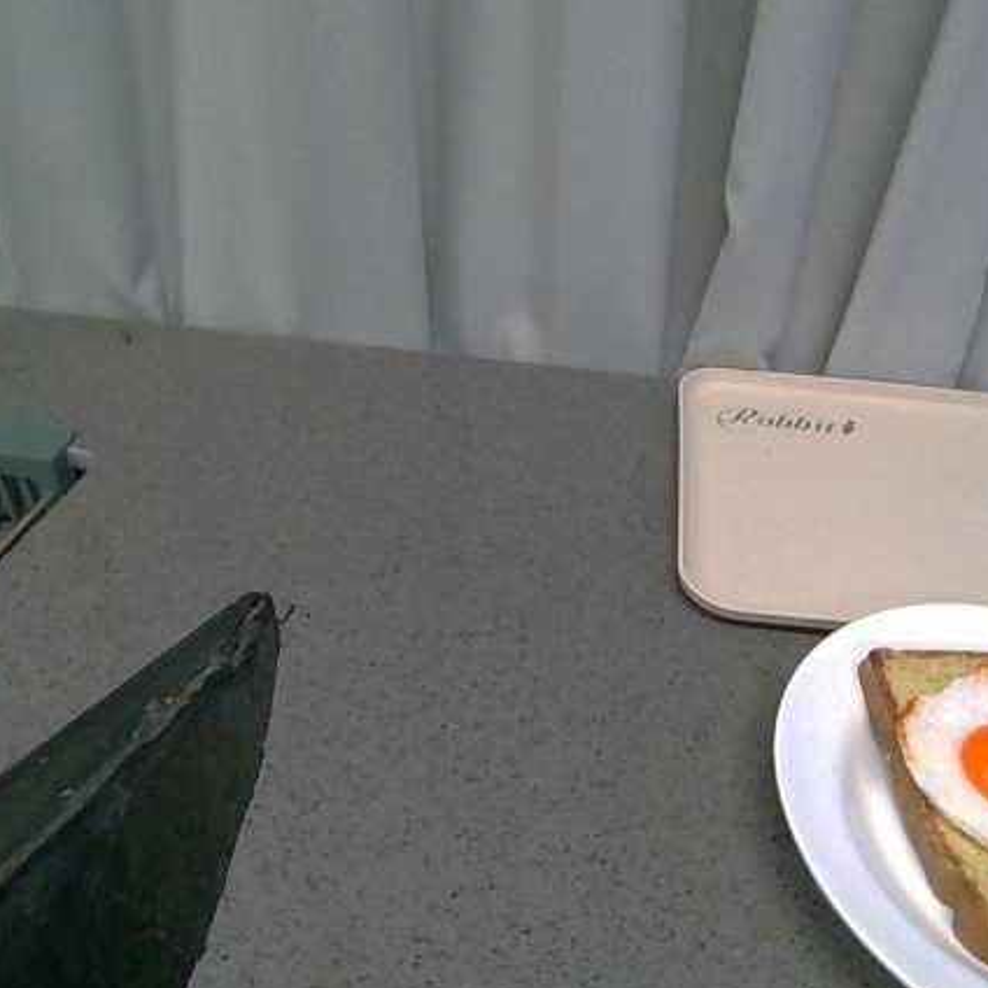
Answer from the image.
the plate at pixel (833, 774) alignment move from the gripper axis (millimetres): right 102, down 248
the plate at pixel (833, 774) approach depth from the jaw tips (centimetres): 19.5
